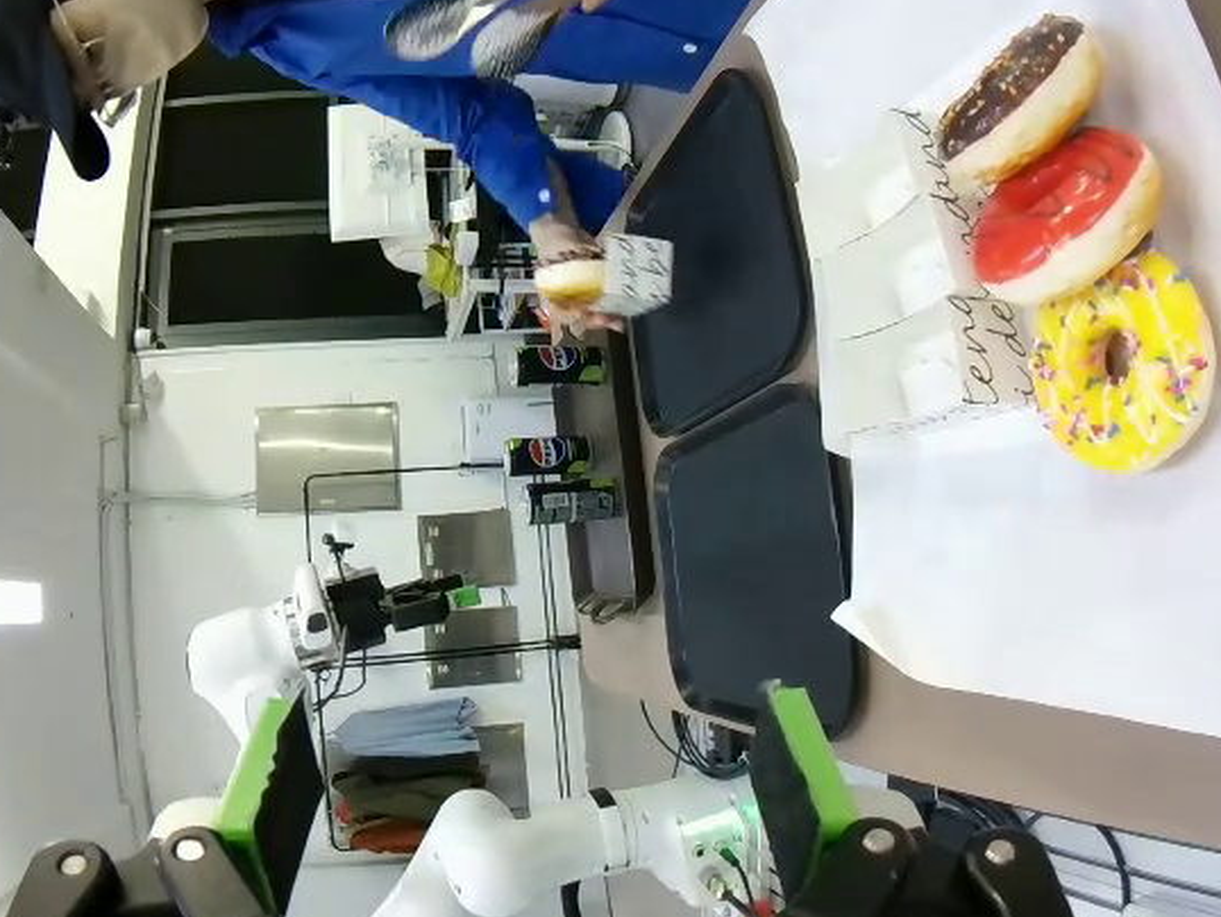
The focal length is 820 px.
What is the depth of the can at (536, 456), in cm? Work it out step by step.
Physical size ~ 11.6 cm
Opposite edges: (504, 456), (591, 456)
Size in pixels = 591 - 504 = 87 px
Depth = focal length * physical size / size in pixels = 820 * 11.6 / 87 = 109.3 cm
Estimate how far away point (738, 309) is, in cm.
66.1
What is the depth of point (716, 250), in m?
0.689
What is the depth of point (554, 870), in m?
1.014
